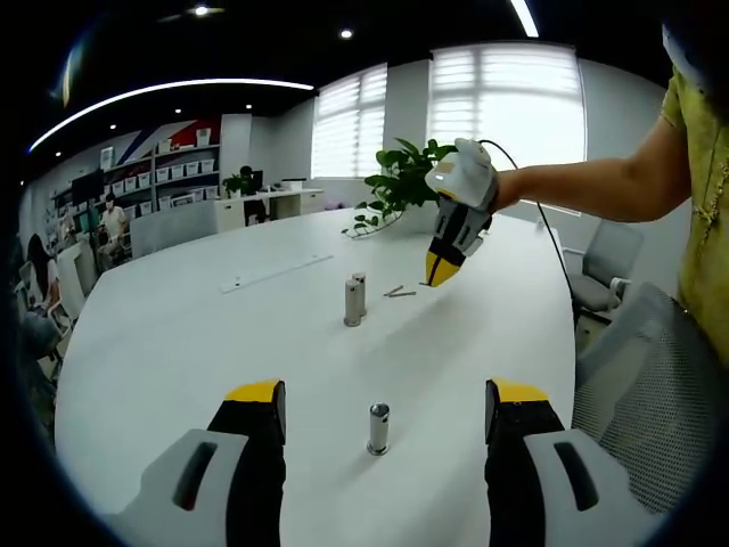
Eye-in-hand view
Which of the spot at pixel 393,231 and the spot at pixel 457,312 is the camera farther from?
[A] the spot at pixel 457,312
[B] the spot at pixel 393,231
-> B
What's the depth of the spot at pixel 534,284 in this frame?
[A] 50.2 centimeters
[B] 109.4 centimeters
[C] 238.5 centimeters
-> A
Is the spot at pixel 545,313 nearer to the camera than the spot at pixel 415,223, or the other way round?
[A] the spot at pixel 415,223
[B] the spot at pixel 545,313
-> B
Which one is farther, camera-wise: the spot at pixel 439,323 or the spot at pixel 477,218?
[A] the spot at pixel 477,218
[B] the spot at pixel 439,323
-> B
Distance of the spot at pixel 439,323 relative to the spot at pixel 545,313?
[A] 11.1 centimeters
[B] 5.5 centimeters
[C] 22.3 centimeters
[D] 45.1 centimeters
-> C
